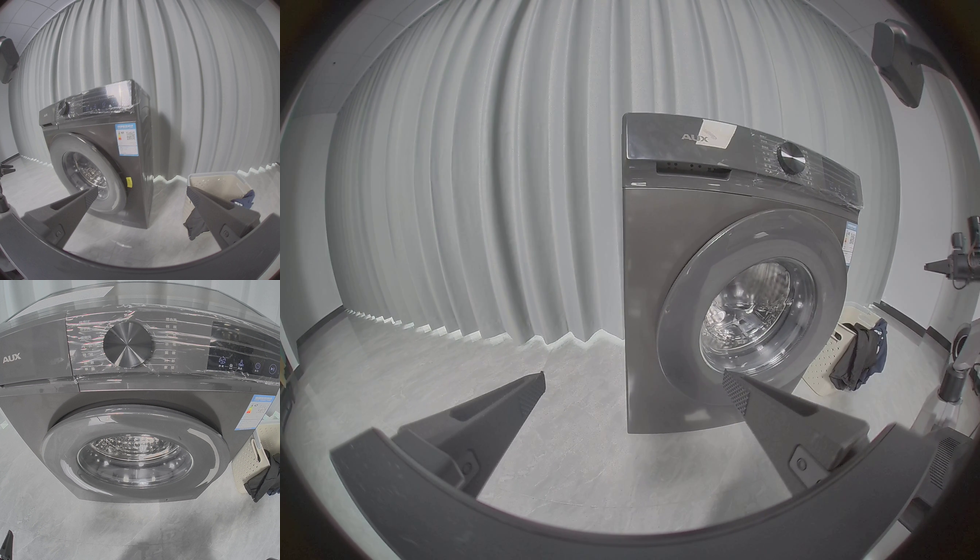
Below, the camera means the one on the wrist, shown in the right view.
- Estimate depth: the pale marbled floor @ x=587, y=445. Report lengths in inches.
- It's about 19.3 in away.
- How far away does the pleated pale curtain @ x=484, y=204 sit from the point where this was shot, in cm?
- 68.7 cm, roughly.
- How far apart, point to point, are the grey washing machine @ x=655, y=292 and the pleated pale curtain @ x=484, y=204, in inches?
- 33.7 in or so.
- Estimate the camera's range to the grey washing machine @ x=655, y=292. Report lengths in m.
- I'd say 0.335 m.
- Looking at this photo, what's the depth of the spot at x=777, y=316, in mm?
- 455 mm from the camera.
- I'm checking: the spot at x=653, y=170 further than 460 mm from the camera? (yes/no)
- no
